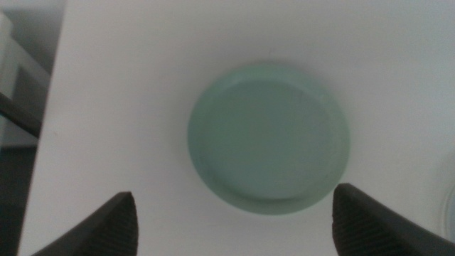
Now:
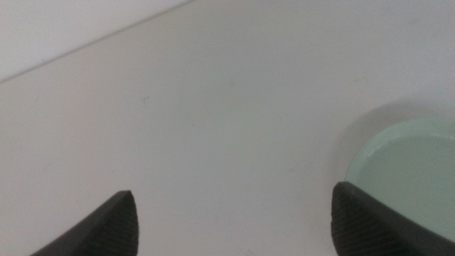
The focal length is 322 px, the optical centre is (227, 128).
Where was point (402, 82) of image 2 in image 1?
out of view
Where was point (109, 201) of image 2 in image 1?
on the gripper
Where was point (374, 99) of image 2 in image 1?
out of view
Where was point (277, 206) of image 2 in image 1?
[381, 188]
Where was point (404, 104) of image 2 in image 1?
out of view
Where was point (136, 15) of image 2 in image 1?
out of view
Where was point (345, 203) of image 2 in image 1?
on the gripper
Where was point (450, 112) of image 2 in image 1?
out of view
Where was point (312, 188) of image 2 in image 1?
[419, 185]
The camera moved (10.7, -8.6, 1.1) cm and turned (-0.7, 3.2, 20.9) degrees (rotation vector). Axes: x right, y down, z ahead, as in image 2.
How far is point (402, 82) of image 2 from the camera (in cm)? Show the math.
In image 1: out of view, so can't triangulate
Estimated depth ≈ 41.1 cm
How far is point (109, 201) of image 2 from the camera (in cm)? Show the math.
In image 1: it moves with the camera, so can't triangulate
Estimated depth ≈ 10.7 cm
